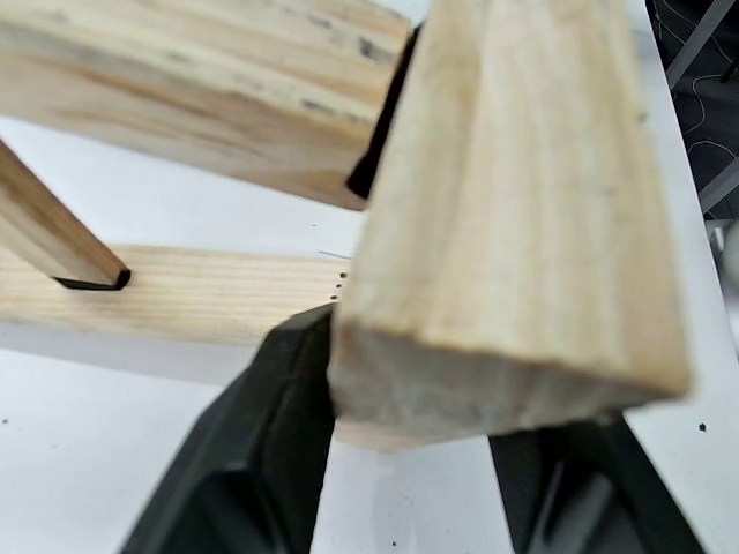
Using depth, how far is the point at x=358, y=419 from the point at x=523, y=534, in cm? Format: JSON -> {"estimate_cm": 4.1}
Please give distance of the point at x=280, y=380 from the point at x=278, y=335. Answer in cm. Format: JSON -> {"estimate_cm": 1.1}
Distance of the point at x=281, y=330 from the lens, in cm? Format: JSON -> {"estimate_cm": 6.9}
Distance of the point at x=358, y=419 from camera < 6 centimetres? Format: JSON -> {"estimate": false}
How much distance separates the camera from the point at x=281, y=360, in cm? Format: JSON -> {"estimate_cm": 6.3}
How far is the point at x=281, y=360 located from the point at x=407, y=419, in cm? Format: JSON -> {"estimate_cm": 3.0}
